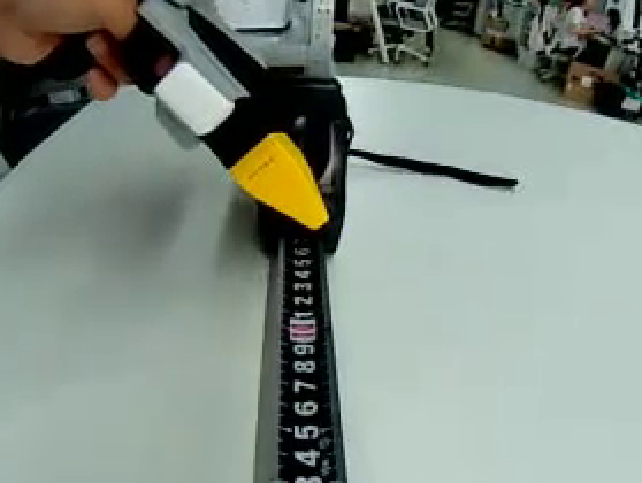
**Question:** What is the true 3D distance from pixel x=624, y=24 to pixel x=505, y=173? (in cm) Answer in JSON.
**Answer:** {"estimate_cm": 590.6}

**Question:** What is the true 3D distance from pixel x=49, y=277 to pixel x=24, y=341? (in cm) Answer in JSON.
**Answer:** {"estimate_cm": 5.2}

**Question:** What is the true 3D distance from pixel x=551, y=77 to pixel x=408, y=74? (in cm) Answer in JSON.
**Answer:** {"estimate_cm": 181.6}

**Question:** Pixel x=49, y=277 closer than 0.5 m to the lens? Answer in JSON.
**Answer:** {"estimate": true}

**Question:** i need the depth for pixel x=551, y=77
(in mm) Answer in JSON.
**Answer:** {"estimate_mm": 4625}

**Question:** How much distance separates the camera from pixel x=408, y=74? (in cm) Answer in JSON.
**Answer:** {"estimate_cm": 402.8}

